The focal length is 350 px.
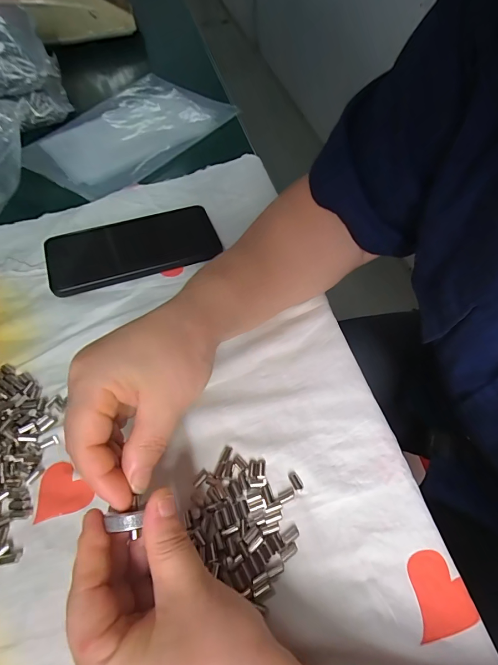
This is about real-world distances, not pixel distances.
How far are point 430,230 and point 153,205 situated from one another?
314 mm

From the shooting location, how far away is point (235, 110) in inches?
21.40

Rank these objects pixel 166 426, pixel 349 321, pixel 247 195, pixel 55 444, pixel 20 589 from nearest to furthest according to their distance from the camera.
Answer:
pixel 166 426, pixel 20 589, pixel 55 444, pixel 247 195, pixel 349 321

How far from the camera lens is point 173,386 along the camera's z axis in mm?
194

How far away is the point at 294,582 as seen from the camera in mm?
197

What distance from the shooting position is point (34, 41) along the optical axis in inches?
21.04

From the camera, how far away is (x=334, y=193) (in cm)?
27.6

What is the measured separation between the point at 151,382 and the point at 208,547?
0.11 metres

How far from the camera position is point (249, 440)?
25.4 cm

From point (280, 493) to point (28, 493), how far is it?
17.3 cm

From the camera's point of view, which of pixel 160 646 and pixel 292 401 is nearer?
pixel 160 646

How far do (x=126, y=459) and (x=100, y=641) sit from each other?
75 mm

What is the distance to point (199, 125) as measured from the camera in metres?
0.52

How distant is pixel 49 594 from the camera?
20.8 centimetres

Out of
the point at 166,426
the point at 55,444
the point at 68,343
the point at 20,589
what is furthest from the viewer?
the point at 68,343

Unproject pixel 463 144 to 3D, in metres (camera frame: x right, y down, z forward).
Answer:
(0.119, -0.102, 0.193)

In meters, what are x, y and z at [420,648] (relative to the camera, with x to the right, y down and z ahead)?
(0.093, 0.171, 0.170)

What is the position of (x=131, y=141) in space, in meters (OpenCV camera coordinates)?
(-0.150, -0.243, 0.488)

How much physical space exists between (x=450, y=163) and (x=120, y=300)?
0.28m

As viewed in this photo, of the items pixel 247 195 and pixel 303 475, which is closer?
pixel 303 475

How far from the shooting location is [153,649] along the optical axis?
0.14 m

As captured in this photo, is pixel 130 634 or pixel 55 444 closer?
pixel 130 634
